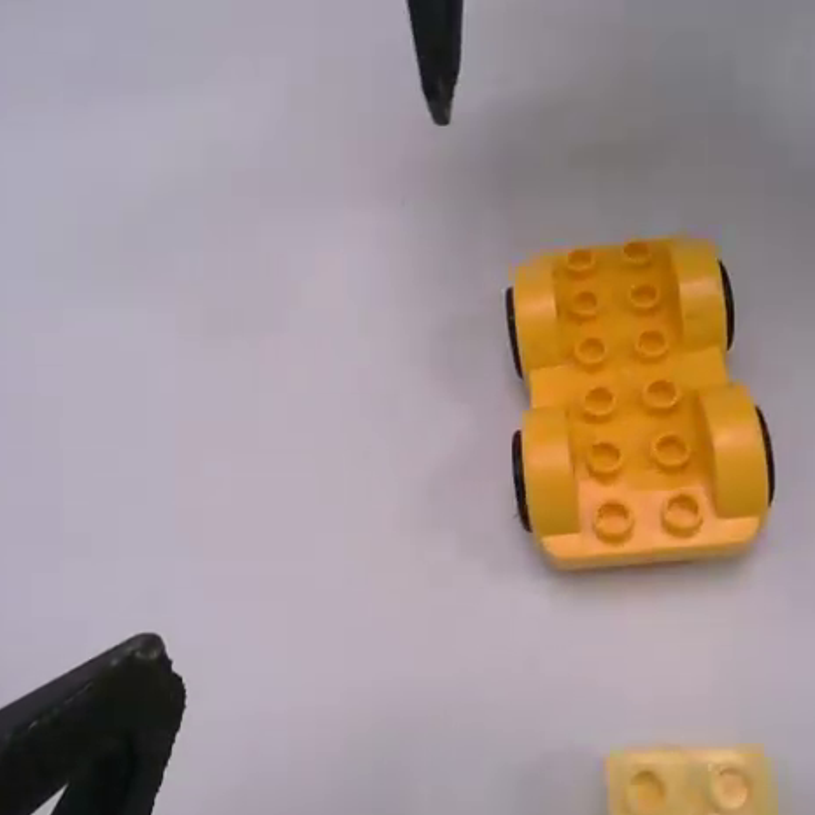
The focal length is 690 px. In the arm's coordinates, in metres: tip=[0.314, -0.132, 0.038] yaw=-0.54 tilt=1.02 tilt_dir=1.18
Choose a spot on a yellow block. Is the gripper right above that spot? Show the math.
Yellow block: pixel (677, 793)
Where the gripper would land: (578, 740)
Error right in the picture ≈ 0.021 m
Error up in the picture ≈ -0.012 m
Picture right, in the arm's axes = (cos(yaw), sin(yaw)) = (cos(-0.54), sin(-0.54)) = (0.858, -0.514)
Picture up, in the arm's axes = (-sin(yaw), cos(yaw)) = (0.514, 0.858)
Move = error right × picture right + error up × picture up = 0.021 × (0.858, -0.514) + (-0.012) × (0.514, 0.858) = (0.012, -0.021) m
New position = tip + move = (0.314, -0.132) + (0.012, -0.021) = (0.326, -0.153) m
Distance to move = √(0.012² + (-0.021)²) = 0.024 m
Lined up (within 0.02 m)? 0.024 ≥ 0.02, so no
